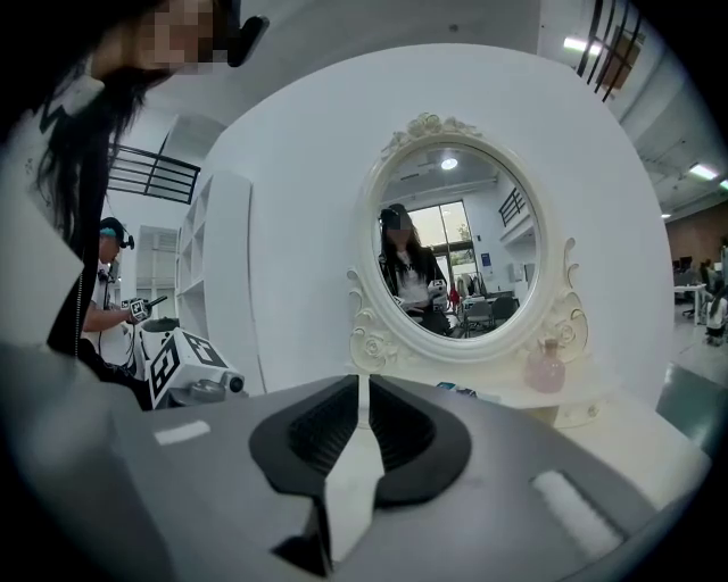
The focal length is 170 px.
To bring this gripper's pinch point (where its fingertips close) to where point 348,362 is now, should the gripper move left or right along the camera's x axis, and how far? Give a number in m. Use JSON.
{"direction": "left", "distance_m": 0.044}

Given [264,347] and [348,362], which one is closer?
[348,362]

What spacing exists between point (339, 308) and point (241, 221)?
0.811 meters

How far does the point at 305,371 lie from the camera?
0.657m

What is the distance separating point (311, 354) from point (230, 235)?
0.752 m

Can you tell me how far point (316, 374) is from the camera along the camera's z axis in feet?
2.060

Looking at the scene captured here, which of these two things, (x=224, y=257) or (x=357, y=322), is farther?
(x=224, y=257)

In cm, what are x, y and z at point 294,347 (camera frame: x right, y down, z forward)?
(-30.4, 25.2, 68.5)

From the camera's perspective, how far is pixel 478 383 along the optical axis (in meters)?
0.334

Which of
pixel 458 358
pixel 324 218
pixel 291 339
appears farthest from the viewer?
pixel 291 339

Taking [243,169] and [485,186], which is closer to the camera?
[485,186]

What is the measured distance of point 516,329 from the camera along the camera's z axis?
1.031 feet

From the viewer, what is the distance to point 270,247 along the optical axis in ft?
2.481

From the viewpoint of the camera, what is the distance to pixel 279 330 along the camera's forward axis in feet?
2.395

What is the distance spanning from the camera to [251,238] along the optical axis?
847 millimetres

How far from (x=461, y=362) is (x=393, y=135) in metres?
0.654

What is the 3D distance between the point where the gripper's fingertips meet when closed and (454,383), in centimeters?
37.9

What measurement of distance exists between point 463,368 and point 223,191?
1.306 meters

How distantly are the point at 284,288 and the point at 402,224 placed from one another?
53.9 centimetres

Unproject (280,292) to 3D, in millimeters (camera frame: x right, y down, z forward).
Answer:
(-375, 18, 717)

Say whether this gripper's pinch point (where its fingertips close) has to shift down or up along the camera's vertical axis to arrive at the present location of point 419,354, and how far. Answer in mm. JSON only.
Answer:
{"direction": "down", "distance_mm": 117}

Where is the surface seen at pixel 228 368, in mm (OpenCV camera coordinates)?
(-152, 90, 151)

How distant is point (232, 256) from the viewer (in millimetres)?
768

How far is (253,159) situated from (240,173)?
0.602 ft

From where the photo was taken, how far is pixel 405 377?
42.8cm

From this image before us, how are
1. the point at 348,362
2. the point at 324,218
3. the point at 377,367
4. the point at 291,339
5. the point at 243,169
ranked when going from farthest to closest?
the point at 243,169 → the point at 291,339 → the point at 324,218 → the point at 348,362 → the point at 377,367

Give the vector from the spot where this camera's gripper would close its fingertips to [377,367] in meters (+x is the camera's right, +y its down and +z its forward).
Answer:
(0.042, 0.174, 0.359)
